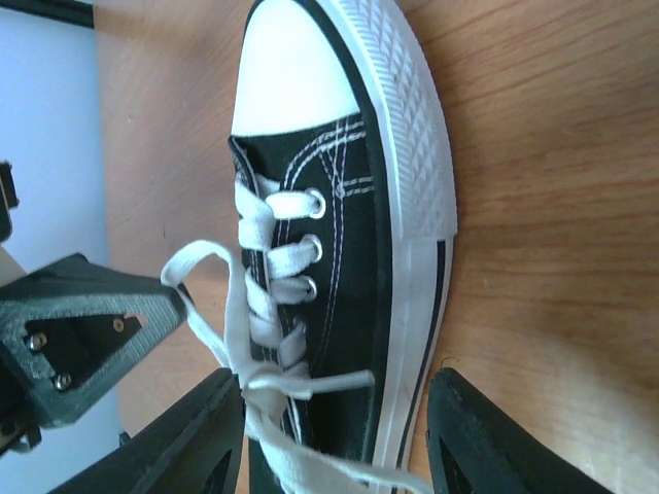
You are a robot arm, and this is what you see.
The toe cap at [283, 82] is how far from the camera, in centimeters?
I'd say 12.8 centimeters.
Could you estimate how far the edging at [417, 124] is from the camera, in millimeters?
I'd estimate 110 millimeters.
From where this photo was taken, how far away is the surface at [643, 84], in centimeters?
About 8.4 centimeters from the camera.
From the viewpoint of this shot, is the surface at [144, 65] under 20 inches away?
yes
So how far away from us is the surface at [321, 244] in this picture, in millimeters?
Depth: 131 millimeters.
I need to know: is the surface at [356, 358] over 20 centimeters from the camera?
no
